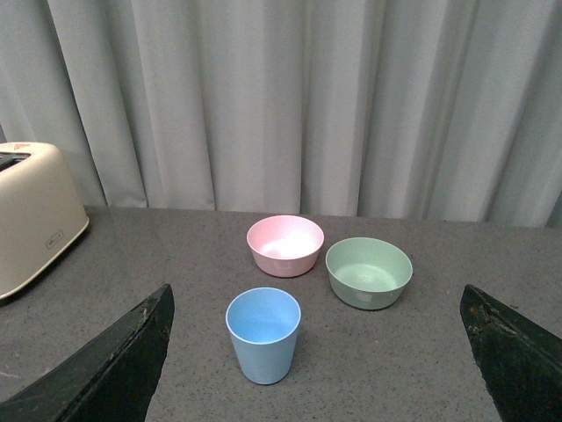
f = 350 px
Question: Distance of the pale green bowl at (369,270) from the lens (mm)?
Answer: 540

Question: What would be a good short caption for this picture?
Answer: Pastel tableware on a grey surface

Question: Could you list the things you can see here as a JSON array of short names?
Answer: ["blue cup", "pink bowl", "green bowl", "cream toaster-like appliance", "pale curtain", "dark grey tabletop", "black gripper jaws"]

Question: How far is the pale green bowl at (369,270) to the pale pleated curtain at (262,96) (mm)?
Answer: 325

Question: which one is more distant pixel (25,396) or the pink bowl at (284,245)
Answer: pink bowl at (284,245)

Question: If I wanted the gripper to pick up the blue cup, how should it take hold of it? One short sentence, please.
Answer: Lower the open jaws around the sides of the cup and close them gently, keeping it upright.

